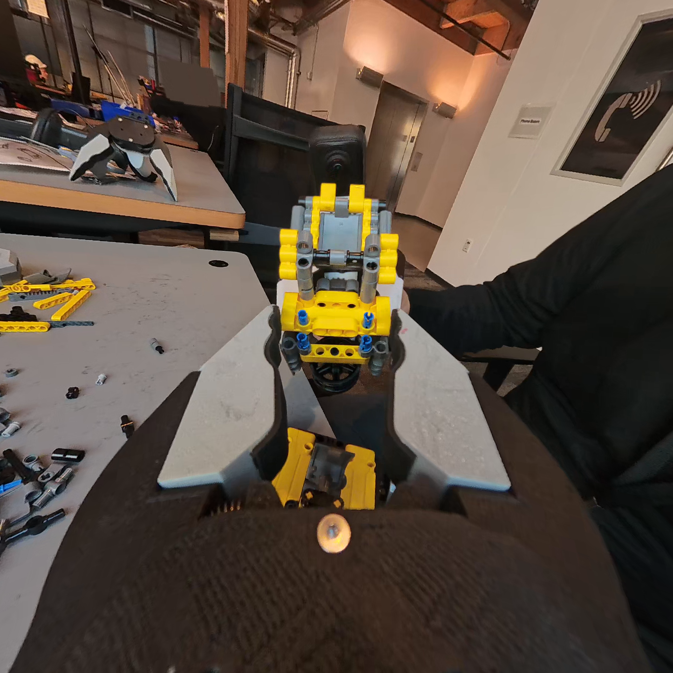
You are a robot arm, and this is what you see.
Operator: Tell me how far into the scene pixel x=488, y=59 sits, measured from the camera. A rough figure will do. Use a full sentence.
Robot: Pixel x=488, y=59 lies at roughly 4321 mm from the camera.
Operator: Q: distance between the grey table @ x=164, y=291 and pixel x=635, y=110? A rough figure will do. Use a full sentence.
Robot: The estimated distance from pixel x=635, y=110 to the grey table @ x=164, y=291 is 2999 mm.
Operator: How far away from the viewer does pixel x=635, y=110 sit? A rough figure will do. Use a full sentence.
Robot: Pixel x=635, y=110 lies at roughly 1854 mm from the camera.
